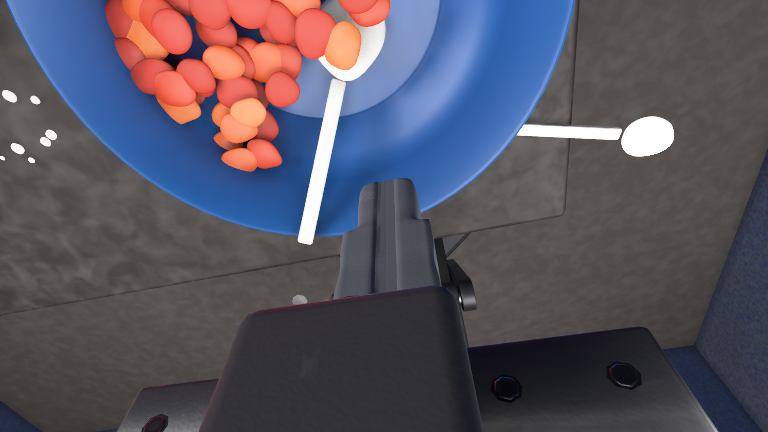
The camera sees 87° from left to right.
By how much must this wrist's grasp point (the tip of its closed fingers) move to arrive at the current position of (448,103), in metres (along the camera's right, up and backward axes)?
(0.069, 0.124, -0.294)

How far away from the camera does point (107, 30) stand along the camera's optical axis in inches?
14.89

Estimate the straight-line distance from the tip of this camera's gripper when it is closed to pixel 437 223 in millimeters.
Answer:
448

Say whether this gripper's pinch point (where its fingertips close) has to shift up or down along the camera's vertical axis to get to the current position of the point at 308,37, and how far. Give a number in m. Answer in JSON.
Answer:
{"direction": "up", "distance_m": 0.163}

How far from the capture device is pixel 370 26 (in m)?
0.379

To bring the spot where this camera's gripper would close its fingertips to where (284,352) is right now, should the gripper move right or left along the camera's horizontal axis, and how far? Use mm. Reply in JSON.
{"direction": "left", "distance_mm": 16}

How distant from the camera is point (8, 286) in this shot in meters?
0.645

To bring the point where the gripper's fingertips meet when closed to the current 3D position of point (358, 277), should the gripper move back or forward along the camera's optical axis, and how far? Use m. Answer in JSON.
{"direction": "back", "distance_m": 0.051}

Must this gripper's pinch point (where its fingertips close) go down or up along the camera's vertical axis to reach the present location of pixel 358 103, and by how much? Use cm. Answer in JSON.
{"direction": "up", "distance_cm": 13.3}

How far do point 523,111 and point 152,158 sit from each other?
36.3 cm

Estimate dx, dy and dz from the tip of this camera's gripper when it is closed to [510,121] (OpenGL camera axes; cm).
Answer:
(11.7, 8.8, -22.6)

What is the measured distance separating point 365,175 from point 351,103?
0.089 m

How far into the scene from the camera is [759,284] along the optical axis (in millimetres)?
1495

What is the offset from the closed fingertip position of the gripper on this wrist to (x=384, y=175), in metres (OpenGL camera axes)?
(-0.003, 0.045, -0.312)

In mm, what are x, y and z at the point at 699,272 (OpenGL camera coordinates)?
(1311, -235, -1677)

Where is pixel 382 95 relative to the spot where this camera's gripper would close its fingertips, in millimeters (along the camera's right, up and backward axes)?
(-5, 141, -323)

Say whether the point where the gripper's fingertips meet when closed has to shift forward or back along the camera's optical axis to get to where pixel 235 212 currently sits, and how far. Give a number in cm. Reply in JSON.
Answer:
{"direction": "forward", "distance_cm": 27.3}

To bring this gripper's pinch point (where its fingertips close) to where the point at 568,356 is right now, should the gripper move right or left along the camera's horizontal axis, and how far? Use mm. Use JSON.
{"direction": "right", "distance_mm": 27}

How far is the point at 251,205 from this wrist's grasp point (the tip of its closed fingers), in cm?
32.2
